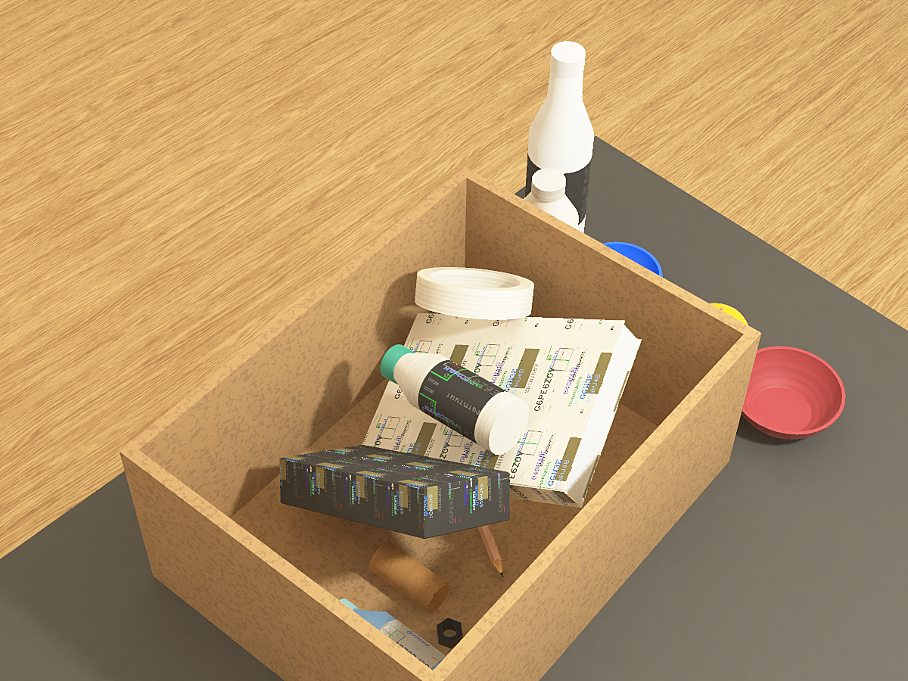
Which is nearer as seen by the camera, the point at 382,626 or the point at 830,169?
the point at 382,626

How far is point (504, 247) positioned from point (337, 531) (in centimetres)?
28.8

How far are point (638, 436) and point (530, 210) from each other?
224mm

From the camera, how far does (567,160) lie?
4.407ft

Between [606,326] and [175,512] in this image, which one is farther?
[606,326]

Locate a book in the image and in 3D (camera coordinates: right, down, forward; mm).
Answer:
[539, 372], at (68, 26, 1180)

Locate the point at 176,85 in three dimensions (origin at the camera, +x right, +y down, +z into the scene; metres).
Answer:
(-0.568, -0.523, 3.014)

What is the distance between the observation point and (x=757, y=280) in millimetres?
1427

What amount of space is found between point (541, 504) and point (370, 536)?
5.81 inches

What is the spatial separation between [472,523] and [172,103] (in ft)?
6.774

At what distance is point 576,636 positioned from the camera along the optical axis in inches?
46.02

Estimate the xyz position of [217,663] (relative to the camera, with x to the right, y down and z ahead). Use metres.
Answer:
(-0.185, 0.252, 1.151)

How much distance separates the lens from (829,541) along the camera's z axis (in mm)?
1230

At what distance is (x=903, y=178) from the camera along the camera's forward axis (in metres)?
2.850

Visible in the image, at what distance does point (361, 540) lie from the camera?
1223 mm

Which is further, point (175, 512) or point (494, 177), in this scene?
point (494, 177)

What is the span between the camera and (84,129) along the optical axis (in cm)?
292.1

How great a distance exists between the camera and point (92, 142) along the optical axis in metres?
2.897
